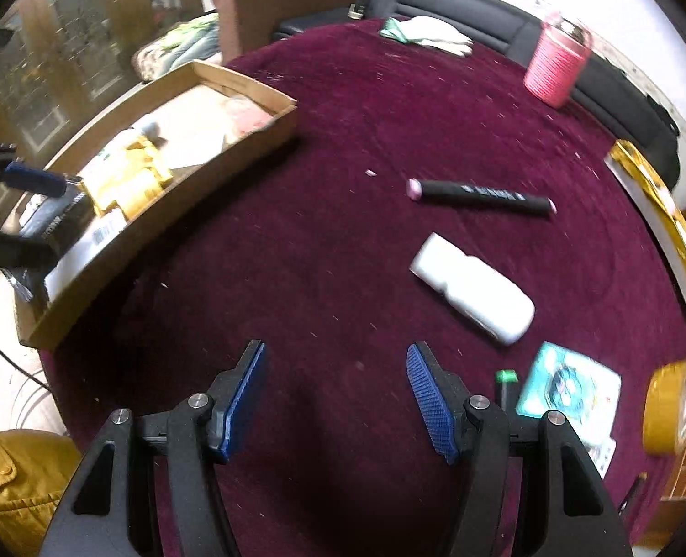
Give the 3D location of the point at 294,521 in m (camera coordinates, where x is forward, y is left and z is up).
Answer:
(0.119, 0.028, -0.144)

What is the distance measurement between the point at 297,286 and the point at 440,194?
127 millimetres

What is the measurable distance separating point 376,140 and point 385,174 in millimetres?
46

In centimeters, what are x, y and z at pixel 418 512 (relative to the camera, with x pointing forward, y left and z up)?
(12.3, -4.7, -14.3)

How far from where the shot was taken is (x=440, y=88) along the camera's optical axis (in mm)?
290

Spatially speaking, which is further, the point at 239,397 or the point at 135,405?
the point at 135,405

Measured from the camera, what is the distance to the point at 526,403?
0.135 meters

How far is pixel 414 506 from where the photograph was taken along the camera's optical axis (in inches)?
4.93

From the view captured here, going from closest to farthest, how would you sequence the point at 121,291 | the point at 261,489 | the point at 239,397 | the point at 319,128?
1. the point at 239,397
2. the point at 261,489
3. the point at 121,291
4. the point at 319,128

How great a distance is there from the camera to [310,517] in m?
0.121

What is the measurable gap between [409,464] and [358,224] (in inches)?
6.42

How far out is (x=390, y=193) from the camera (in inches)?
8.33

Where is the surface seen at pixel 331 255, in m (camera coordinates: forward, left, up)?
(0.188, 0.008, 0.015)

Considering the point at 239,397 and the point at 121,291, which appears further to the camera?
the point at 121,291

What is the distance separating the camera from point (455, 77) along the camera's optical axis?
1.013 ft

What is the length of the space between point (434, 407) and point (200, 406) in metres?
0.074

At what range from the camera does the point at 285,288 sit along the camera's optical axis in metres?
0.178

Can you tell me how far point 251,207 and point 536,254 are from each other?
236 millimetres

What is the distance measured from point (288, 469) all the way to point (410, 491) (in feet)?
0.244

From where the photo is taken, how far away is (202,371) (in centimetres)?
15.3

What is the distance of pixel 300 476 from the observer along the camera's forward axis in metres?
0.132

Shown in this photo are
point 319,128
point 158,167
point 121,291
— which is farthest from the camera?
point 319,128

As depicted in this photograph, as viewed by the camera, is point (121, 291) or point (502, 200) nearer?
point (121, 291)
